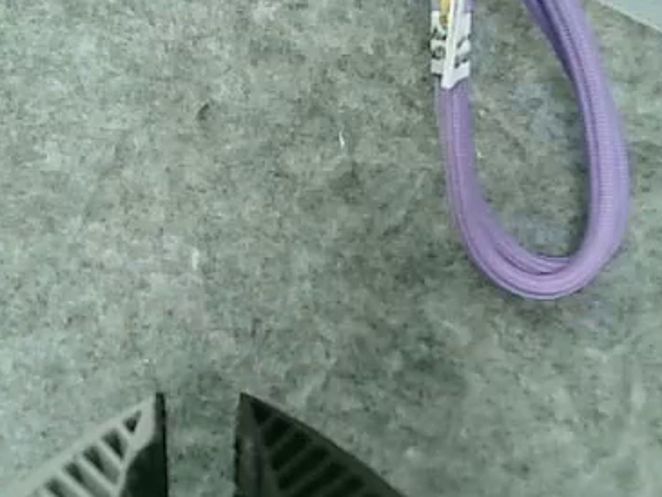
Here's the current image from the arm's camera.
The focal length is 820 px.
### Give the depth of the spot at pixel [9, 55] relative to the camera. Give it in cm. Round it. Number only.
16

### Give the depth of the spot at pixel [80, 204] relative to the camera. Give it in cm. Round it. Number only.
16

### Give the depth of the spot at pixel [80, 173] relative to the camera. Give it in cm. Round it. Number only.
16

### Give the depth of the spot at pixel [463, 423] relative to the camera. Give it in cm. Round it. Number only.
16

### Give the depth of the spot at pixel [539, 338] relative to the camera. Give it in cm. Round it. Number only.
17

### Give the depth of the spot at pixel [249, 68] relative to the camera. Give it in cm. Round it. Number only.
18

